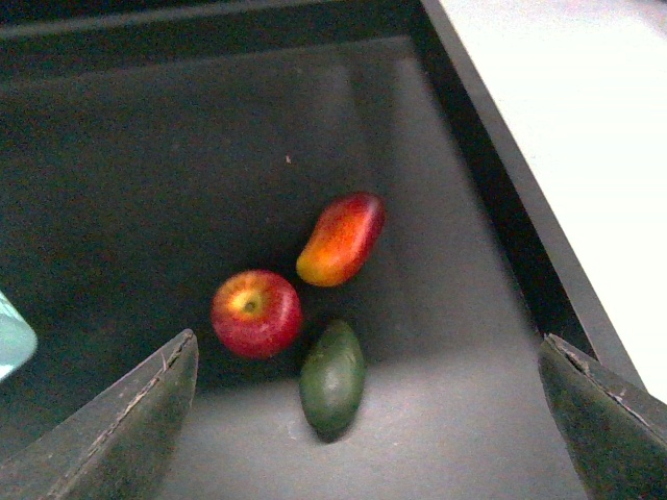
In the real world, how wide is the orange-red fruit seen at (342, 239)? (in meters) 0.062
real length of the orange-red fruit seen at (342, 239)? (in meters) 0.111
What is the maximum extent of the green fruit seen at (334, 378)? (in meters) 0.105
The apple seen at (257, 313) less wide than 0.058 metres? no
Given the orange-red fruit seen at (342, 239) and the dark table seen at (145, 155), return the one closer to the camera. orange-red fruit
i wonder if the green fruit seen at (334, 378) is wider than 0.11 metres no
